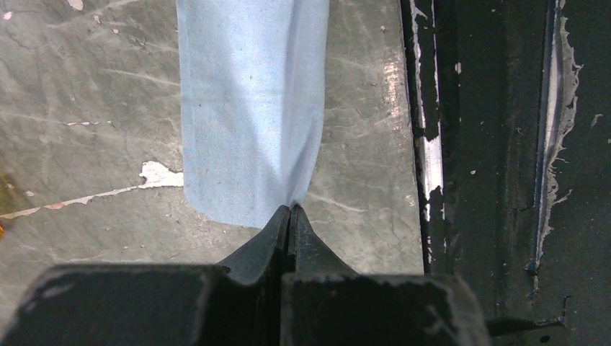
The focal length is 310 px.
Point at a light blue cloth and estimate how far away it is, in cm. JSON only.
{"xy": [253, 41], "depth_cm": 13.4}
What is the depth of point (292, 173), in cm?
15.6
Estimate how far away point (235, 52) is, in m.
0.136
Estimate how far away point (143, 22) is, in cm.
13.1
